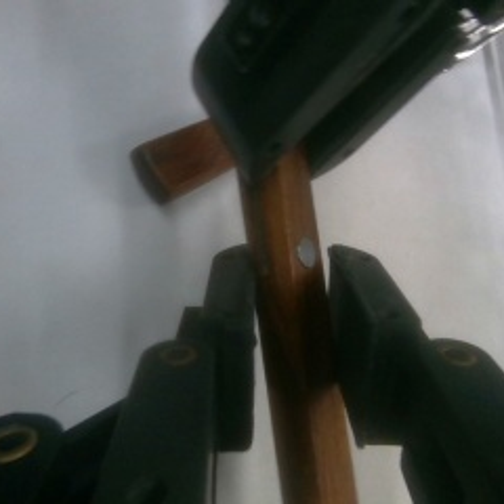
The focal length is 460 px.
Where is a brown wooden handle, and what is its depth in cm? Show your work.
Location: (181, 158)
Edge pixels: (169, 135), (195, 188)
Size in the image = √((195 − 169)² + (188 − 135)²) = 59 px
Actual size ≈ 1.6 cm
Depth = focal length × actual size ÷ size in the image = 460 × 1.6 ÷ 59 = 12.5 cm
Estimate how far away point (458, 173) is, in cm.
19.6
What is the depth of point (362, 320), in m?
0.075
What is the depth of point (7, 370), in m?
0.099
